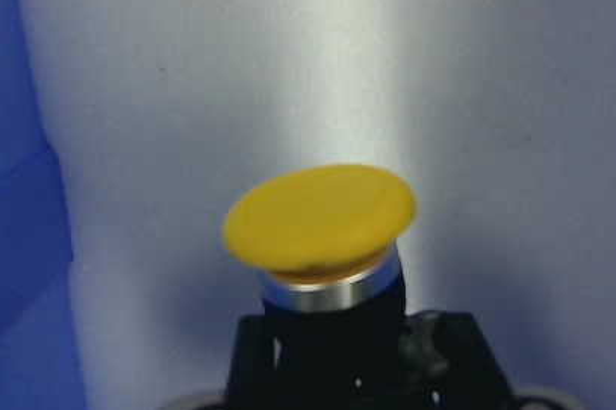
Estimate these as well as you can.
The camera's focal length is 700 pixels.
**Question:** How long is it, the yellow button in millimeters? Leave out the unit.
**Answer:** 40

